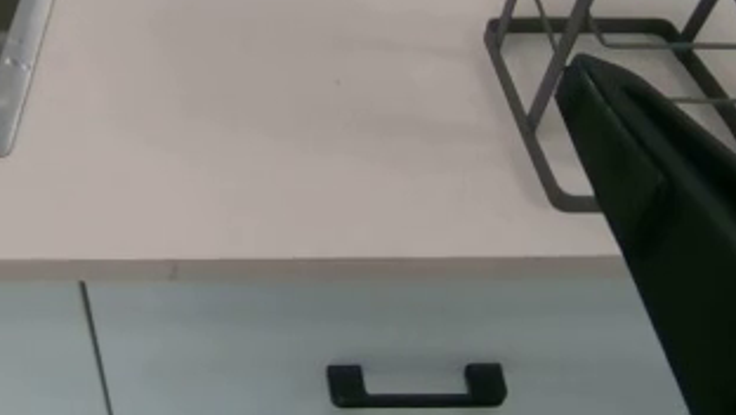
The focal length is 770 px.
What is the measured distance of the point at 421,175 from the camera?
0.390 m

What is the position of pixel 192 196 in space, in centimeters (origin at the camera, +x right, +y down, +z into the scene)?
(-8.3, -0.5, 35.9)

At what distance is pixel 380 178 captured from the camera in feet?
1.262

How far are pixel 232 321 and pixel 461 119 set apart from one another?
15.9 cm

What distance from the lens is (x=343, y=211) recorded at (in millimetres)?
366

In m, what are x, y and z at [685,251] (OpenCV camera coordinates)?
(0.038, 0.005, 0.106)

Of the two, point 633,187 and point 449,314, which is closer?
point 633,187

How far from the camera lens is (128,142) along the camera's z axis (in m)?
0.379

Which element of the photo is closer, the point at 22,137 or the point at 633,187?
the point at 633,187

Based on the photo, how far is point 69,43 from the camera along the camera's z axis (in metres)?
0.428

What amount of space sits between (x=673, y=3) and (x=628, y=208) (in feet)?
1.499

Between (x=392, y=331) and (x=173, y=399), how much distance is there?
0.135 m

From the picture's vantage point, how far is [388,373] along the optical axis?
45.3 cm

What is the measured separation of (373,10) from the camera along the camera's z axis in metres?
0.486

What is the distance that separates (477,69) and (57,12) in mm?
254

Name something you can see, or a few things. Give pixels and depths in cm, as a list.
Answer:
- black handle [416, 402]: 44.9 cm

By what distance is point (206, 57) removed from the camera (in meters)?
0.434
